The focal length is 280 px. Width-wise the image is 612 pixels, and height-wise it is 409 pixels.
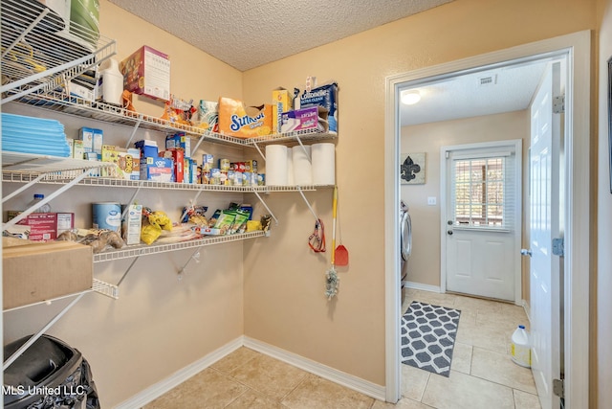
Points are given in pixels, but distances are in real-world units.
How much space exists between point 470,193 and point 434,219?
1.92 ft

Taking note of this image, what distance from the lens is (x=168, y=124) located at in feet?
5.43

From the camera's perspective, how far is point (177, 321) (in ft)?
6.50

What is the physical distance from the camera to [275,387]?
6.38ft

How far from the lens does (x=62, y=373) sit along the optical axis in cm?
108

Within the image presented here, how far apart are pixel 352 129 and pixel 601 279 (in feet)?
4.77

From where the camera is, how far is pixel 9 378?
3.38 feet

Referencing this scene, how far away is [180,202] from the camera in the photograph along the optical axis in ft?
6.40

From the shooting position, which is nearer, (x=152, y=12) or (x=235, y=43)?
(x=152, y=12)

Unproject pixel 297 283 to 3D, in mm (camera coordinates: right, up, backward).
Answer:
(-63, -608, -2199)

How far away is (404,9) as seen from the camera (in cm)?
166

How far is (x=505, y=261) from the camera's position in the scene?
3.60 metres

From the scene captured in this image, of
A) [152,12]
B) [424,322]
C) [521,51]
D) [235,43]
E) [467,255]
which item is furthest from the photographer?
[467,255]

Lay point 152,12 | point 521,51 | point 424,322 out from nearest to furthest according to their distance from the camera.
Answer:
point 521,51 < point 152,12 < point 424,322

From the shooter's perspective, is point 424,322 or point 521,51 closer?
point 521,51

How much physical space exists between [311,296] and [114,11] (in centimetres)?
217

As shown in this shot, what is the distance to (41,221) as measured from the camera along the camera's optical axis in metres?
1.28

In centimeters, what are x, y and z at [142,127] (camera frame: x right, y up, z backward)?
(-99, 46, -172)

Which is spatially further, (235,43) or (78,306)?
(235,43)

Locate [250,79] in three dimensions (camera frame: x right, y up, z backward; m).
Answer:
(-0.48, 1.07, -2.42)

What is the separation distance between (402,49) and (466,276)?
10.6 ft

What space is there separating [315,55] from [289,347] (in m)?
2.23

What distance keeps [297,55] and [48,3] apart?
62.9 inches
